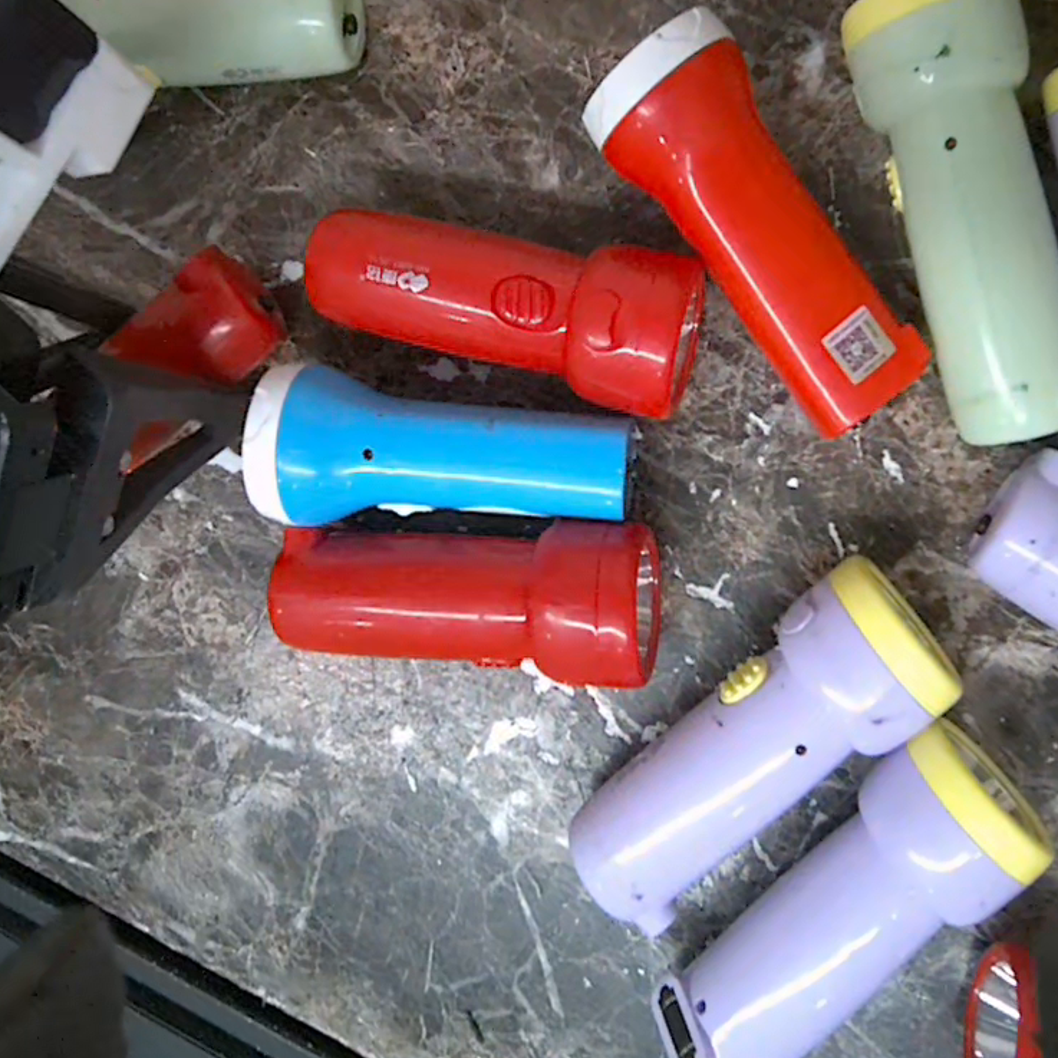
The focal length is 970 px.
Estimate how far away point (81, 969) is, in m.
0.089
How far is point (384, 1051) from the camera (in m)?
0.332
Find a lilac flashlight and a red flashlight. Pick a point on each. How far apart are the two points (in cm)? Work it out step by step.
Lilac flashlight: at (854, 682), depth ~ 25.7 cm
Red flashlight: at (442, 287), depth ~ 28.3 cm
Offset in the image plane ~ 15.2 cm
Depth offset = 28.3 - 25.7 = 2.6 cm
Straight-line distance = sqrt(offset in the image plane**2 + depth offset**2) = sqrt(15.2**2 + 2.6**2) = 15.4 cm
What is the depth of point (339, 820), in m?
0.333
